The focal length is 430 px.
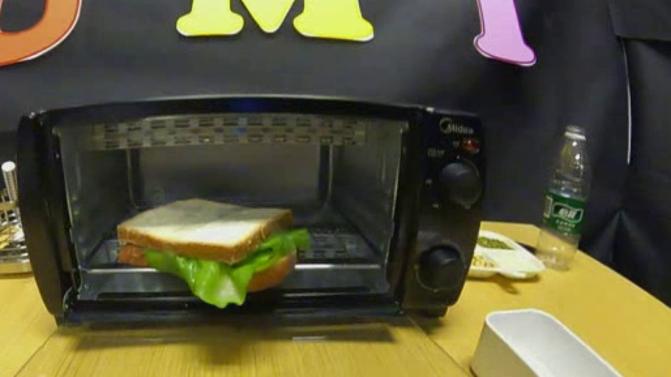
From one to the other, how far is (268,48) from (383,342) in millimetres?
542

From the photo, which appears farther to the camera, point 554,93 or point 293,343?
point 554,93

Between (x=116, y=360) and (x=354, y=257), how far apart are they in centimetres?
21.2

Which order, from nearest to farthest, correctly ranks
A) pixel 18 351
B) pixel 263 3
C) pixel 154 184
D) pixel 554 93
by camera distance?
pixel 18 351
pixel 154 184
pixel 263 3
pixel 554 93

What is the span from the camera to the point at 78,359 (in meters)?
0.222

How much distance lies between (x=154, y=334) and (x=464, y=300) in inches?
11.01

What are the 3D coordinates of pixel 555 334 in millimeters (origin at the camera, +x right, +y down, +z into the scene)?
(156, 97, 243)

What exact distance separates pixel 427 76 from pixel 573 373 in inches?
23.92

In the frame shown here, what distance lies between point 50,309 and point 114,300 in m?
0.052

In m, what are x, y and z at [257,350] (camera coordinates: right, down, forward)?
(-0.052, 0.126, 0.262)

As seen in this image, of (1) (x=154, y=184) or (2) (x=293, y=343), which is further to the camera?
(1) (x=154, y=184)

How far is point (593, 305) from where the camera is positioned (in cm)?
39.8

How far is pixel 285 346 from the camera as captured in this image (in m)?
0.272

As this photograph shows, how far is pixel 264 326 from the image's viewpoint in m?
0.292

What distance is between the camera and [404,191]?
0.296 m

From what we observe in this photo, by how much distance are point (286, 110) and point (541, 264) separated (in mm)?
371

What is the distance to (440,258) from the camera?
294 mm

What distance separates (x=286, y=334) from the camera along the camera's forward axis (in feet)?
0.941

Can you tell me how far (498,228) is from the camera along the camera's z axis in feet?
2.134

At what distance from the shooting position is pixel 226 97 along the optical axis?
9.72 inches

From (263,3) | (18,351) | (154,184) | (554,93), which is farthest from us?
(554,93)

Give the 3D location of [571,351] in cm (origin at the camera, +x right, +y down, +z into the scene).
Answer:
(16.0, 10.2, 22.2)

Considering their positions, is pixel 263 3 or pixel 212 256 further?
pixel 263 3
